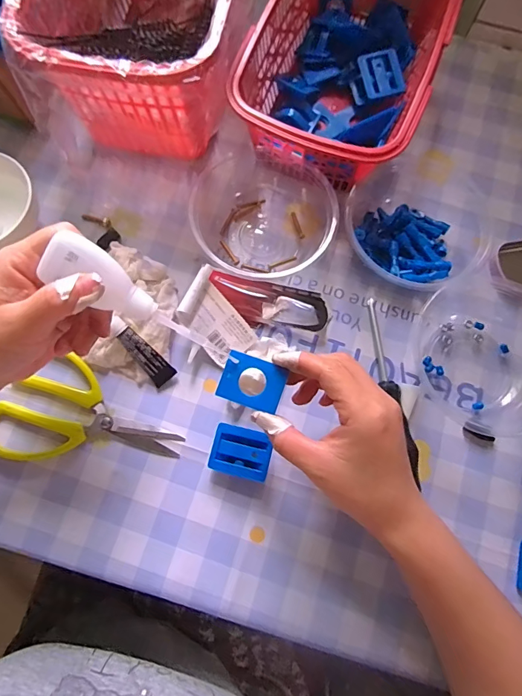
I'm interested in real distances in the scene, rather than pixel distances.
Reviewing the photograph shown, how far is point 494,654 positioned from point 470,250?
0.294 meters

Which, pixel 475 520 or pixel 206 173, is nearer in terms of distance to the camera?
pixel 475 520

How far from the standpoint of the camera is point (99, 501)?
0.311 metres

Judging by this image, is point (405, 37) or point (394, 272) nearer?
point (394, 272)

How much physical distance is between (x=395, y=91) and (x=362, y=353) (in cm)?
24.2

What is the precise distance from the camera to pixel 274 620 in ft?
0.967

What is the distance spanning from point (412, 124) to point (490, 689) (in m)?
0.375

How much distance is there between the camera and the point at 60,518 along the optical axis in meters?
0.307

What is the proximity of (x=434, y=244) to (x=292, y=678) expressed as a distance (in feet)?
1.489

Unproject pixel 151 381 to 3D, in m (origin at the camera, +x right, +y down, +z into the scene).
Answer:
(-0.088, 0.027, 0.334)

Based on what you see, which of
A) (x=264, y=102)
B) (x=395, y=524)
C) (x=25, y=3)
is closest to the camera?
(x=395, y=524)

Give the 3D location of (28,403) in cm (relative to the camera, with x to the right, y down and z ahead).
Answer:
(-18.4, 4.4, 33.0)

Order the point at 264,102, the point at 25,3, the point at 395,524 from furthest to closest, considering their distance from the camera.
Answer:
the point at 264,102, the point at 25,3, the point at 395,524

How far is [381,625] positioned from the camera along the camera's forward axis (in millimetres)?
293

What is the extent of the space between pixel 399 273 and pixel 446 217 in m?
0.084

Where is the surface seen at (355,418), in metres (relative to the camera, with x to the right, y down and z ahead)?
(0.053, 0.040, 0.235)

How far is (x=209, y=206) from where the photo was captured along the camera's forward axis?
14.74 inches

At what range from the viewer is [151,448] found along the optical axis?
0.322m

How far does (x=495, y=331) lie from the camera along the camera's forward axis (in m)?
0.349

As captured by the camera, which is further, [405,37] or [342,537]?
[405,37]

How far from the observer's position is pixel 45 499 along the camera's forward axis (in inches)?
12.22

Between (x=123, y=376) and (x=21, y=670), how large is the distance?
199mm

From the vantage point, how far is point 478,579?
0.246m
